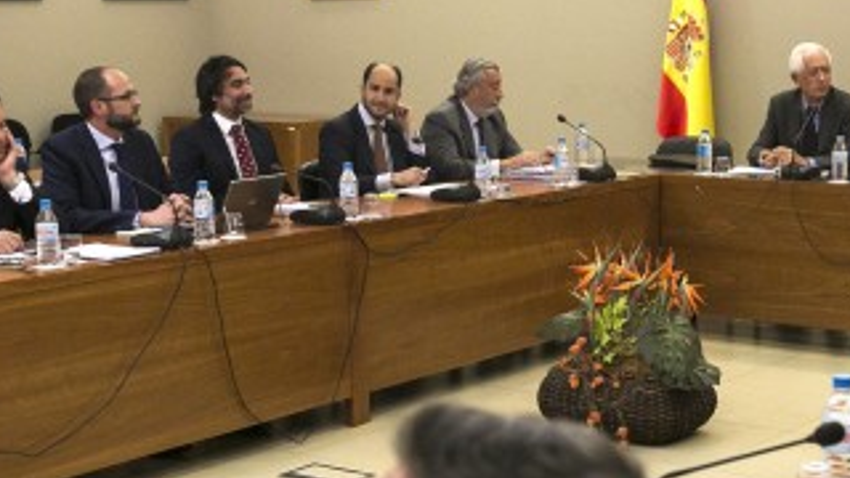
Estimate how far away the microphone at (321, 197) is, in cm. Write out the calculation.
Opposite edges: (315, 161), (315, 226)
True span across the line of sight ≈ 23.0 cm
Apparent span = 226 - 161 = 65 px
Focal length ≈ 1740 px
Depth = focal length · true span / apparent span = 1740 · 23.0 / 65 = 615.7 cm
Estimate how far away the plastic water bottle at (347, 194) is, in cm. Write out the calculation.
Opposite edges: (344, 162), (352, 220)
True span across the line of sight ≈ 21.6 cm
Apparent span = √((352 - 344)² + (220 - 162)²) = 59 px
Depth = focal length · true span / apparent span = 1740 · 21.6 / 59 = 637.0 cm
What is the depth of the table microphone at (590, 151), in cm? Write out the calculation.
Opposite edges: (561, 113), (587, 182)
True span across the line of sight ≈ 32.0 cm
Apparent span = √((587 - 561)² + (182 - 113)²) = 74 px
Depth = focal length · true span / apparent span = 1740 · 32.0 / 74 = 752.4 cm
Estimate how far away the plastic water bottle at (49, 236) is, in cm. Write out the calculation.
Opposite edges: (48, 198), (48, 266)
True span across the line of sight ≈ 20.3 cm
Apparent span = 266 - 198 = 68 px
Depth = focal length · true span / apparent span = 1740 · 20.3 / 68 = 519.4 cm
